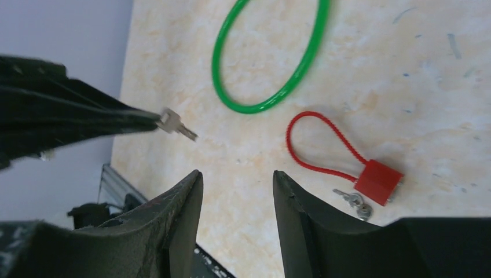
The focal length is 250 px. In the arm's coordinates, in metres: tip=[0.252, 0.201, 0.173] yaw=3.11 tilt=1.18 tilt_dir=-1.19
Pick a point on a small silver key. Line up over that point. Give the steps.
Small silver key: at (169, 124)
Where the gripper would land: (340, 176)
Offset right in the picture ≈ -0.083 m
Offset up in the picture ≈ 0.042 m
Picture right, in the arm's axes = (cos(yaw), sin(yaw)) = (cos(3.11), sin(3.11)) = (-1.000, 0.032)
Picture up, in the arm's axes = (-sin(yaw), cos(yaw)) = (-0.032, -1.000)
Move = offset right × picture right + offset up × picture up = -0.083 × (-1.000, 0.032) + 0.042 × (-0.032, -1.000) = (0.082, -0.045) m
New position = tip + move = (0.252, 0.201) + (0.082, -0.045) = (0.334, 0.156) m
Distance to move = √(0.082² + (-0.045)²) = 0.094 m
Lined up before moving (within 0.02 m)? 0.094 ≥ 0.02, so no
